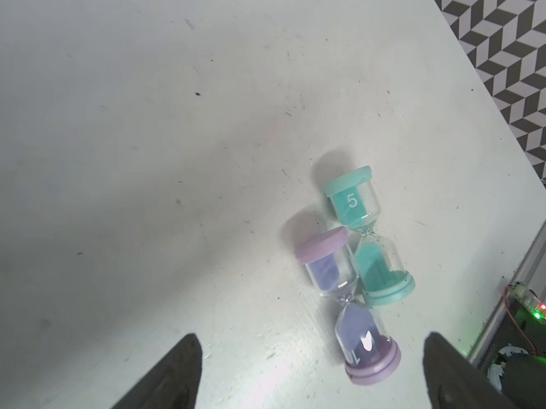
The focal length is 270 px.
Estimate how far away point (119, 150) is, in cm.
19.6
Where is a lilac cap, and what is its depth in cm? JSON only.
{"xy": [332, 240], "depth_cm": 20.7}
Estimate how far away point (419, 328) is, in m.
0.264
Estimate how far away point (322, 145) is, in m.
0.267
